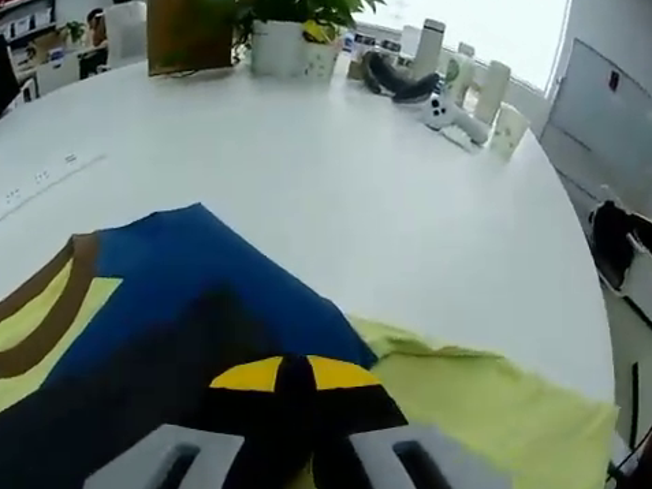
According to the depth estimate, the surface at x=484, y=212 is 27.8cm from the camera.
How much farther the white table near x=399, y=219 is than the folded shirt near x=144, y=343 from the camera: 12.1cm.
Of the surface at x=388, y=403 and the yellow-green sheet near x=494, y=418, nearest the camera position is the surface at x=388, y=403.
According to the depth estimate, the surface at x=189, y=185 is 22.0cm from the camera.
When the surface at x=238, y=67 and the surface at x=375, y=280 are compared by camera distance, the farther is the surface at x=238, y=67.
